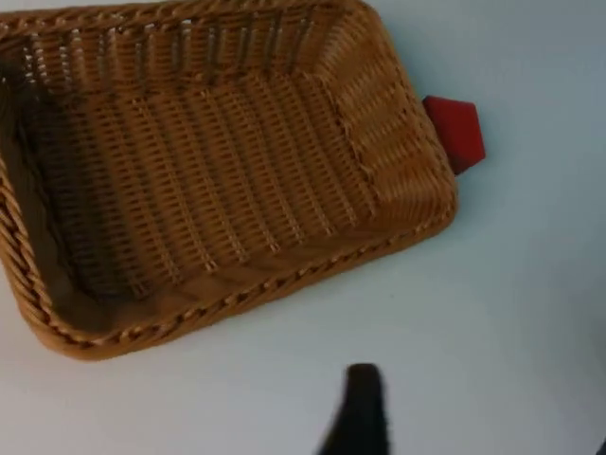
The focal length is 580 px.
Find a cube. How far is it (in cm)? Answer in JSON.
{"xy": [454, 133], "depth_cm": 48.9}
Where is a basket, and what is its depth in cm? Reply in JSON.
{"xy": [238, 289], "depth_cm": 34.0}
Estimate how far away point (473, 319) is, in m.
0.482
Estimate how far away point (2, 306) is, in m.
0.349
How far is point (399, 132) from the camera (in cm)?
45.7
